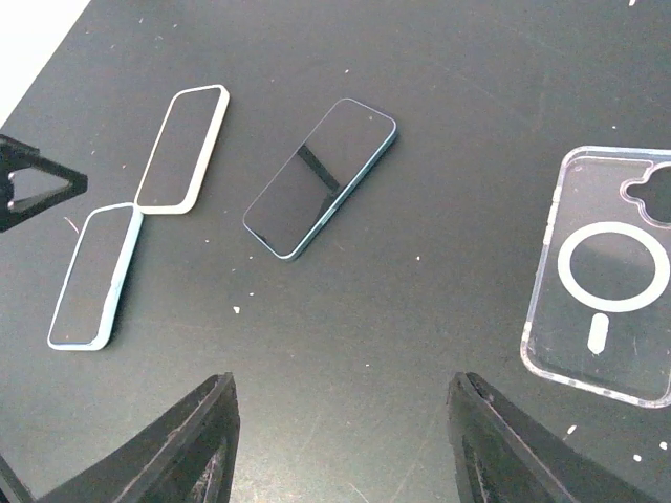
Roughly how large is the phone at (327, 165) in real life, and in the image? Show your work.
Actual span ≈ 14.7 cm
Endpoints: (264, 243), (374, 110)
Apparent span = sqrt((374 - 264)^2 + (243 - 110)^2) = 173 px
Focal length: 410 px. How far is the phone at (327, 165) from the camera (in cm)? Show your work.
Depth = focal length * actual span / apparent span = 410 * 14.7 / 173 = 34.8 cm
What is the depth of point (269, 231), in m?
0.348
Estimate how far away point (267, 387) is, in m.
0.303
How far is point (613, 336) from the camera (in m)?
0.230
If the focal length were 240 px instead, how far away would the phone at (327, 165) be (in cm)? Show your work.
Depth = focal length * actual span / apparent span = 240 * 14.7 / 173 = 20.4 cm
